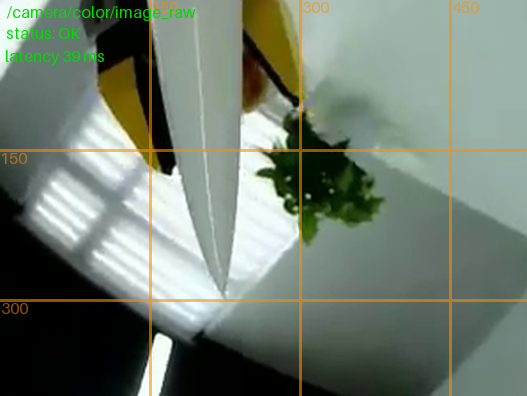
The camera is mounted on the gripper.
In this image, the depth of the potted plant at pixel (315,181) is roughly 3 ft.
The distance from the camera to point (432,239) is 9 ft.
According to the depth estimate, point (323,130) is 3 ft from the camera.
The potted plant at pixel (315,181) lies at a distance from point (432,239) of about 7 ft.
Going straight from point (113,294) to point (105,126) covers 4 ft.
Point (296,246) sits 9 ft from the camera.
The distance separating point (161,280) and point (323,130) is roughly 7 ft.
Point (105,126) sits 8 ft from the camera.
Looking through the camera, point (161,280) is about 9 ft away.
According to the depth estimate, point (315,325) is 9 ft from the camera.
